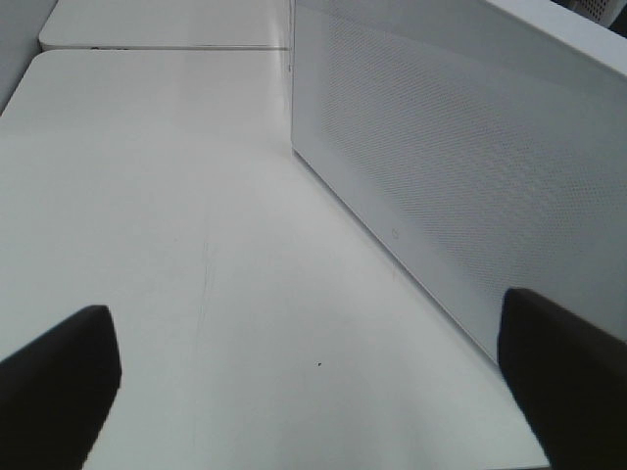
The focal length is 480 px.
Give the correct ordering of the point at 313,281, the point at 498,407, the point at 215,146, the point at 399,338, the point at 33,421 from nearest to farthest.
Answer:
the point at 33,421 → the point at 498,407 → the point at 399,338 → the point at 313,281 → the point at 215,146

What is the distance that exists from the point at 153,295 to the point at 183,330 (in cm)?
4.6

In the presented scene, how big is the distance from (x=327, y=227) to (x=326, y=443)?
7.92 inches

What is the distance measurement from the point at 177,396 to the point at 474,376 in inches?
8.97

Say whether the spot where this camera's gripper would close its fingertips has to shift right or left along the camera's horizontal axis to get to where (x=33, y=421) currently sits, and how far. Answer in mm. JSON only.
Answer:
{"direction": "left", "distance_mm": 49}

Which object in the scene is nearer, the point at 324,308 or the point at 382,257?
the point at 324,308

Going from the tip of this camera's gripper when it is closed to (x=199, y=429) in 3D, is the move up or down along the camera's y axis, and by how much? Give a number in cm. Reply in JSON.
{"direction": "down", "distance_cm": 12.2}

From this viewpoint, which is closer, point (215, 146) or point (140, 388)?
point (140, 388)

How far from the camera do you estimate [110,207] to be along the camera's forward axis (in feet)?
1.608

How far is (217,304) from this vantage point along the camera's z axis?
417mm

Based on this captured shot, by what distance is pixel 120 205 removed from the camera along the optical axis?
0.493m

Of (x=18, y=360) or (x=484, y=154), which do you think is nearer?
(x=18, y=360)

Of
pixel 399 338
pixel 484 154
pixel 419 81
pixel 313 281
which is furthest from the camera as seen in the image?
pixel 313 281

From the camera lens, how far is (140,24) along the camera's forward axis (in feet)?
2.441

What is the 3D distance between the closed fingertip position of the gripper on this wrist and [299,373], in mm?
273

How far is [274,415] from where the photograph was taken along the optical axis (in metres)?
0.356

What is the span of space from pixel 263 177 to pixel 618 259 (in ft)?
1.148

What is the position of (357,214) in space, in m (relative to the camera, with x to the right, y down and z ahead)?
(0.046, 0.001, 0.490)

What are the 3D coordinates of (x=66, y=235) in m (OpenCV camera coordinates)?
(-0.234, 0.021, 0.464)

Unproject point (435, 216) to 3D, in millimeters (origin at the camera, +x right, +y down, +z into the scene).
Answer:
(96, 3, 377)

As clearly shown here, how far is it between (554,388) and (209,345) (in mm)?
329

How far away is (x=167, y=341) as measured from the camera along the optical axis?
1.289ft

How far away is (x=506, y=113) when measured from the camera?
0.926 feet

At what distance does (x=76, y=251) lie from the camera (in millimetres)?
452

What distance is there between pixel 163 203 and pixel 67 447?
416 millimetres

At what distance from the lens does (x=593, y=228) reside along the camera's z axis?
262mm

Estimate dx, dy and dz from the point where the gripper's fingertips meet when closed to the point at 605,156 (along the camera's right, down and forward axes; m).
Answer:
(0.145, -0.060, 0.119)
